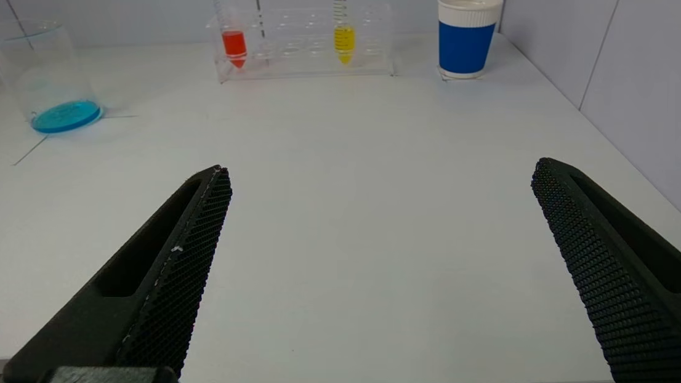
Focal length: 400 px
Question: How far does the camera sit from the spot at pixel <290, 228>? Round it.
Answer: 0.31 metres.

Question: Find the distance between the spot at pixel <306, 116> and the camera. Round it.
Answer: 0.46 metres.

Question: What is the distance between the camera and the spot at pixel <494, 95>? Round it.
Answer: 0.48 metres.

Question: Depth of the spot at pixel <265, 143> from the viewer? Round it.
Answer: 0.41 metres.

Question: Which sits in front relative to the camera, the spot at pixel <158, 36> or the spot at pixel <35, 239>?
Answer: The spot at pixel <35, 239>.

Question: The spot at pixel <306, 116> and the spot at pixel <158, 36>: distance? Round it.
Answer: 0.39 metres.

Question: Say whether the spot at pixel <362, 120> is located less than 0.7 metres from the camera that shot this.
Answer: Yep.

